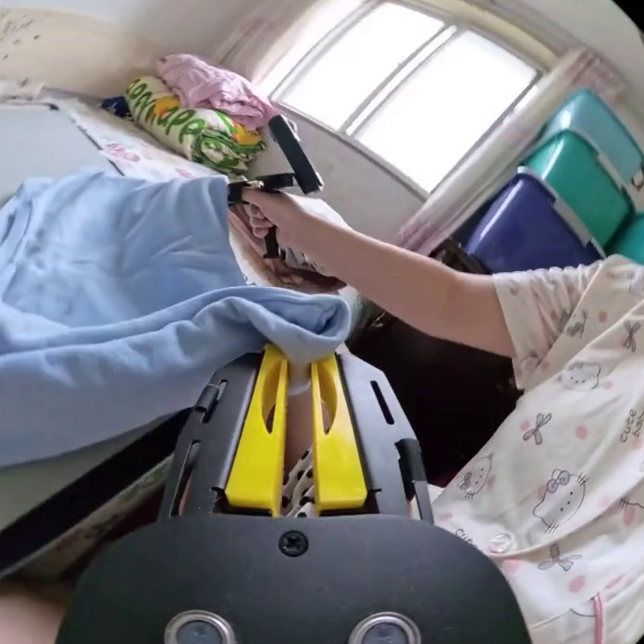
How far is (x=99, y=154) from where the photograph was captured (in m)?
0.761

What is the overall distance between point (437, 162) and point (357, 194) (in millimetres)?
817

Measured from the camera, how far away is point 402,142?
201.7cm

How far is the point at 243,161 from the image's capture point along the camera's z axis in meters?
2.086

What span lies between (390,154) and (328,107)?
91.9cm

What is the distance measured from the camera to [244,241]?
107.0 cm

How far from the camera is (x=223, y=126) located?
1633 millimetres

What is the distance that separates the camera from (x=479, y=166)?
139.7 centimetres

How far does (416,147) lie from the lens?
1.991m

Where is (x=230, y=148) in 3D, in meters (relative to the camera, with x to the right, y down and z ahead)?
(-0.735, -1.487, 1.851)

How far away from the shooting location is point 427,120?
187.8 centimetres

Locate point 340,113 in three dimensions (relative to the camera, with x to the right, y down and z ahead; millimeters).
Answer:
(240, -2151, 2207)

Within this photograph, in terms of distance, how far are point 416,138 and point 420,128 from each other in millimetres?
114

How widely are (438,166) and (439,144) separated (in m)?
0.214

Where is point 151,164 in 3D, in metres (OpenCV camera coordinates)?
(-0.903, -0.885, 1.081)

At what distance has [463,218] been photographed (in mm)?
1521
